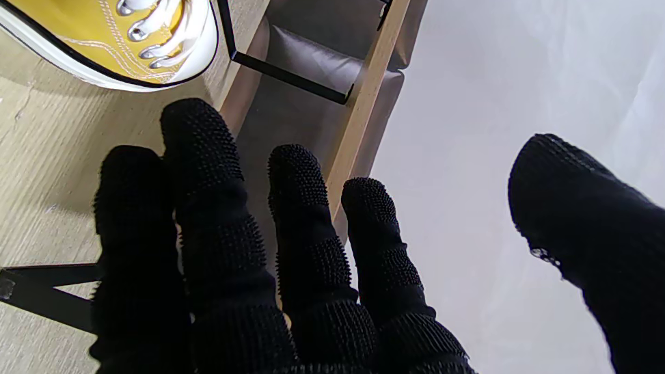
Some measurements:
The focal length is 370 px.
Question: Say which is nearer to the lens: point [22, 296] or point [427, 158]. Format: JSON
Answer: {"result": "point [22, 296]"}

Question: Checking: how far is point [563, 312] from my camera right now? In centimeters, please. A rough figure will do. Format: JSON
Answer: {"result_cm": 49}

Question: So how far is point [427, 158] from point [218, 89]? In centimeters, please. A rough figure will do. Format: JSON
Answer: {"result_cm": 29}

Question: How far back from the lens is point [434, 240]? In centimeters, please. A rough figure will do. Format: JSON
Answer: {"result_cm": 50}

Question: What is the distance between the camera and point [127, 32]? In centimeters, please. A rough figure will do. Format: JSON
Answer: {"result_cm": 15}

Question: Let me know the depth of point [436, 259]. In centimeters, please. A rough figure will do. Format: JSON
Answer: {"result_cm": 49}

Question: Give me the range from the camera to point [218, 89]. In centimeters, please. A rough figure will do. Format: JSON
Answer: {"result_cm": 45}

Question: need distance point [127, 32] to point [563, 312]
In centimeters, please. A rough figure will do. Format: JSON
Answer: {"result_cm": 56}

